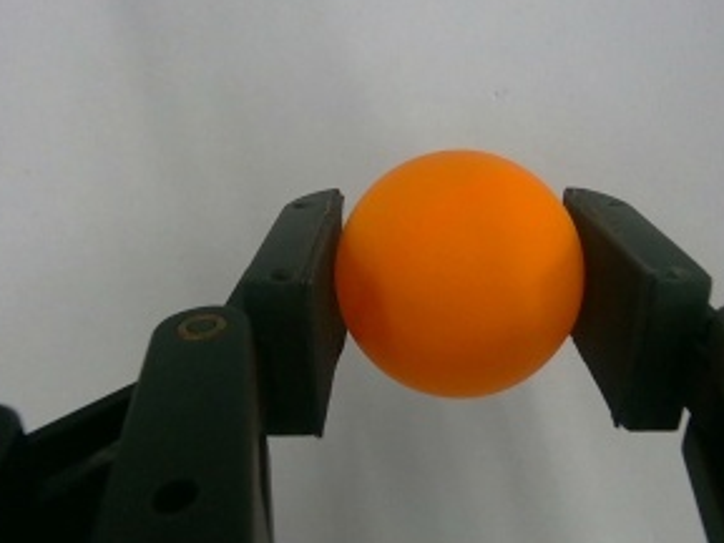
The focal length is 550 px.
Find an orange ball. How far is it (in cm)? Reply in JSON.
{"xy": [461, 265], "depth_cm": 8.6}
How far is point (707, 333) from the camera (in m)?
0.075
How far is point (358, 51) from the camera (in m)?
0.167
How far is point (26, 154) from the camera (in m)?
0.173
